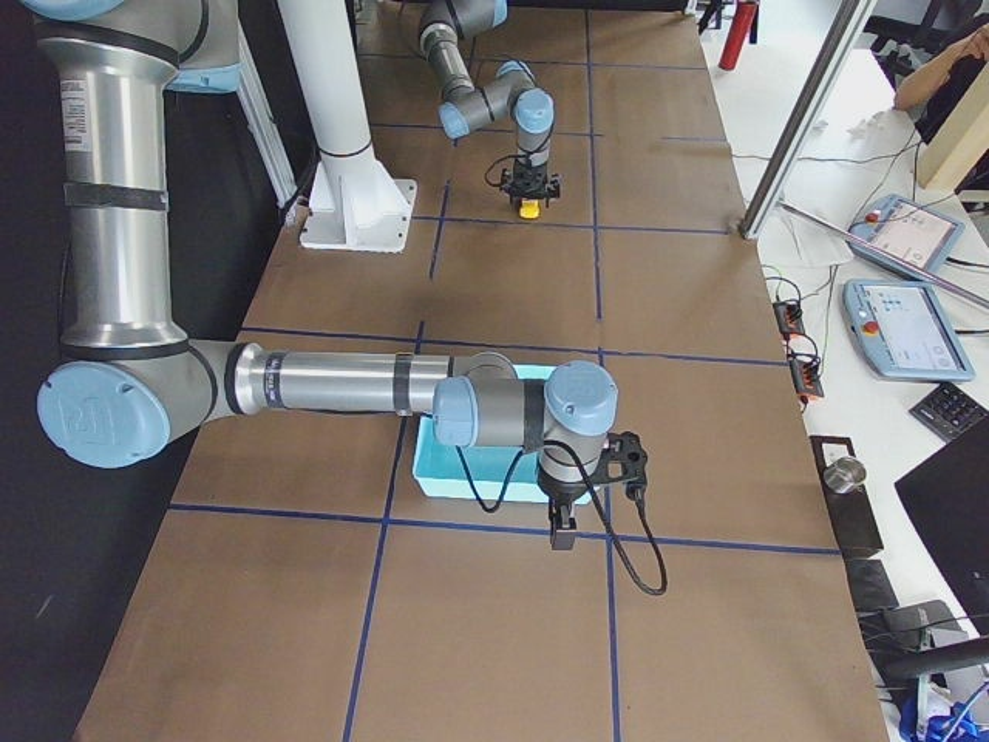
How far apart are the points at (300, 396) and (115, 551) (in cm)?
63.0
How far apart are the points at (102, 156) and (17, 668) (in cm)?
78.2
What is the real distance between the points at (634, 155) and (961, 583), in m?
1.245
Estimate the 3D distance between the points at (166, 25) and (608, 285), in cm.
100.1
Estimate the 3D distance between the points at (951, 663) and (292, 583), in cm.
111.7
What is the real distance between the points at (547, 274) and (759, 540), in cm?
72.1
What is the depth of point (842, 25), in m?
1.029
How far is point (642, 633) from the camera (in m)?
0.915
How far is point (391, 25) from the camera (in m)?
2.057
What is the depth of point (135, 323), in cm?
57.9
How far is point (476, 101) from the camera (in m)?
1.234
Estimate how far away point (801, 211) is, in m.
1.646
